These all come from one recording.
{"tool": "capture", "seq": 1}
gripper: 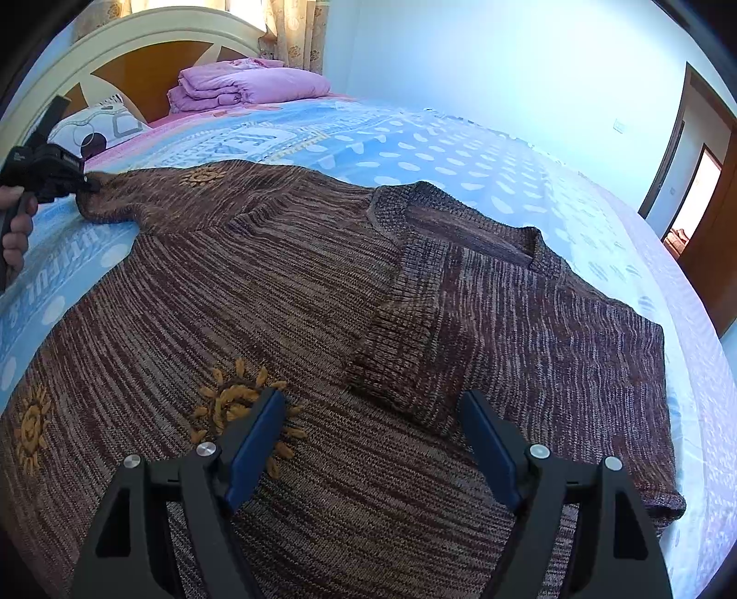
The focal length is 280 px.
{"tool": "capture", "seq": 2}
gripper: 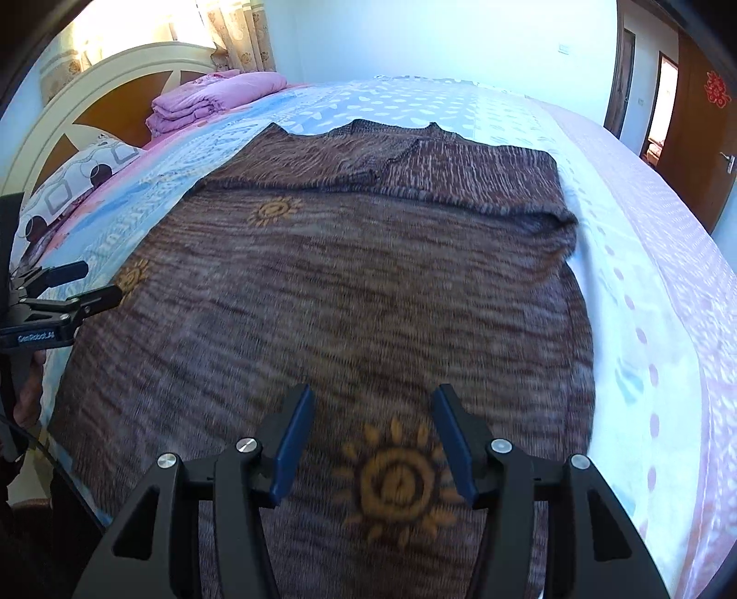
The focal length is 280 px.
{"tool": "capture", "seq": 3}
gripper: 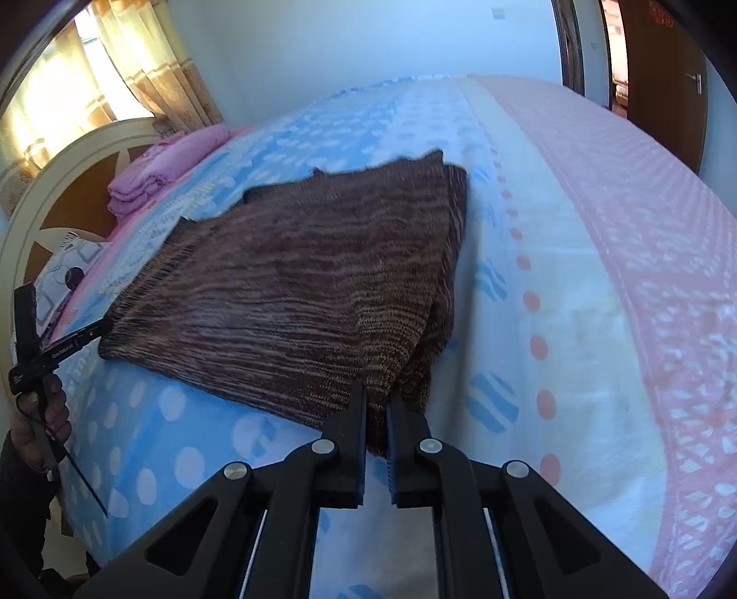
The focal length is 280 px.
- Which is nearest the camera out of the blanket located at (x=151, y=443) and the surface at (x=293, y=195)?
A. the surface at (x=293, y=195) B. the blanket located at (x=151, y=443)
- B
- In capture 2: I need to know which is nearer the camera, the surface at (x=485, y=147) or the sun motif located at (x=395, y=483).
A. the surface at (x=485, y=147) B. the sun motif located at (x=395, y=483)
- B
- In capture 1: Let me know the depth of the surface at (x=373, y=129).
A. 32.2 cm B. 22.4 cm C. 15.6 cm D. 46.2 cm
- D
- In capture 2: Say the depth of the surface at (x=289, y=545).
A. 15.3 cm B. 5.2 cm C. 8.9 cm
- C
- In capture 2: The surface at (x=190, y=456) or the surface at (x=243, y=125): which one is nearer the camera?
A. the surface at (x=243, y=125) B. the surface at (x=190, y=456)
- B
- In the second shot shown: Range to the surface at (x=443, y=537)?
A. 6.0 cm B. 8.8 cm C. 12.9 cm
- B
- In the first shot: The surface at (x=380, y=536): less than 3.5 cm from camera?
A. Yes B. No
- B
